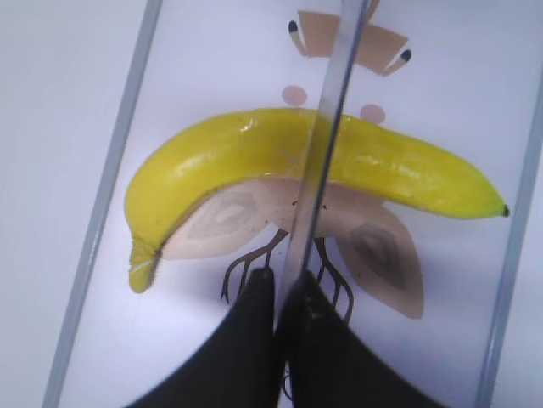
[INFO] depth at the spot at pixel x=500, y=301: 22.4 cm
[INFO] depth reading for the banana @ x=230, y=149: 18.8 cm
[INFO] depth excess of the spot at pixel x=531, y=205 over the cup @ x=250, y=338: Not visible
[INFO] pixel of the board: x=170, y=341
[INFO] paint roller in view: False
